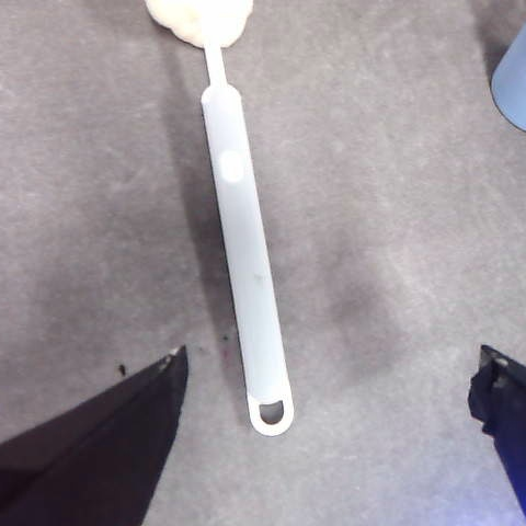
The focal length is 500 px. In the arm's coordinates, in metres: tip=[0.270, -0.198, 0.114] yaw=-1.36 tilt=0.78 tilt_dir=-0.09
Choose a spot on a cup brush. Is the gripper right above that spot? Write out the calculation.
Cup brush: at (242, 252)
Where the gripper would land: (269, 404)
Gap right in the image ≈ -0.017 m
Gap up in the image ≈ 0.068 m
Image right, in the arm's axes = (cos(yaw), sin(yaw)) = (cos(-1.36), sin(-1.36)) = (0.209, -0.978)
Image up, in the arm's axes = (-sin(yaw), cos(yaw)) = (0.978, 0.209)
Move = gap right · image right + gap up · image up = -0.017 · (0.209, -0.978) + 0.068 · (0.978, 0.209) = (0.063, 0.031) m
Target = tip + move = (0.270, -0.198) + (0.063, 0.031) = (0.333, -0.167) m
Distance to move = √(0.063² + 0.031²) = 0.070 m
Lined up (within 0.02 m)? 0.070 ≥ 0.02, so no
